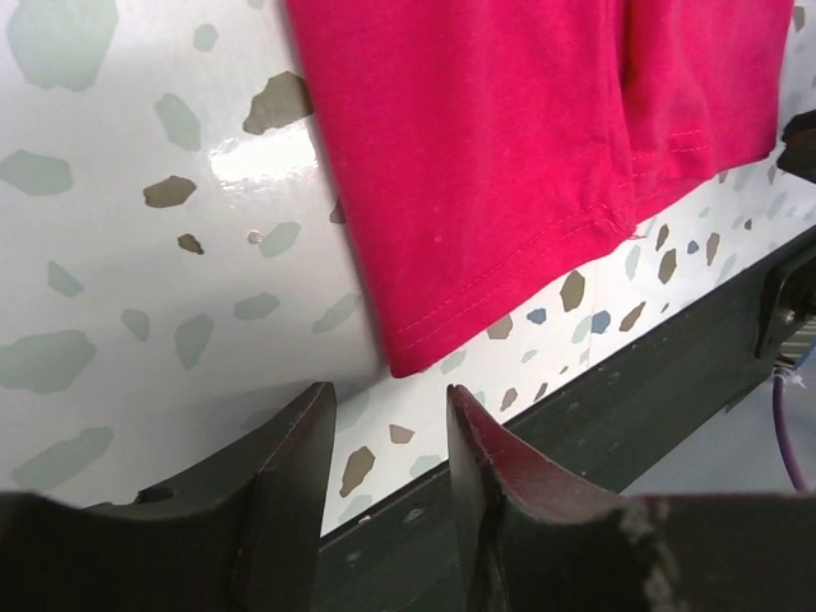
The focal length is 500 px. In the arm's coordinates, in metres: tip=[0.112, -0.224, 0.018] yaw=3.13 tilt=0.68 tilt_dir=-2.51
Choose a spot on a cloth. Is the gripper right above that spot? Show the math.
Cloth: at (505, 137)
Where the gripper would land: (367, 371)
Error right in the picture ≈ 0.044 m
Error up in the picture ≈ 0.070 m
Picture right, in the arm's axes = (cos(yaw), sin(yaw)) = (cos(3.13), sin(3.13)) = (-1.000, 0.012)
Picture up, in the arm's axes = (-sin(yaw), cos(yaw)) = (-0.012, -1.000)
Move = error right · picture right + error up · picture up = 0.044 · (-1.000, 0.012) + 0.070 · (-0.012, -1.000) = (-0.045, -0.069) m
Goal = tip + move = (0.112, -0.224) + (-0.045, -0.069) = (0.067, -0.293) m
Length of the move = √((-0.045)² + (-0.069)²) = 0.082 m
Lined up (within 0.02 m)? 0.082 ≥ 0.02, so no
